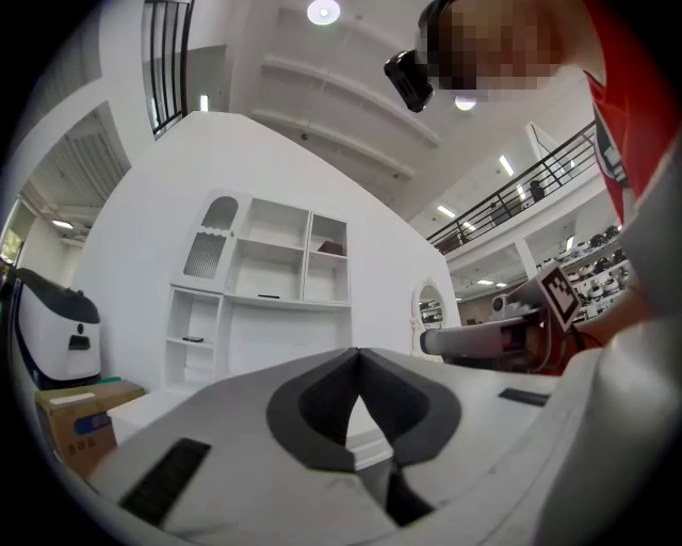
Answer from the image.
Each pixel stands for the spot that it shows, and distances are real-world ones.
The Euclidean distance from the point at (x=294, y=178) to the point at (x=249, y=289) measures 1.12 m.
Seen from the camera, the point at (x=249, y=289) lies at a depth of 0.92 m.
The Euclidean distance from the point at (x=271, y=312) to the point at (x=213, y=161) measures 1.48 m.
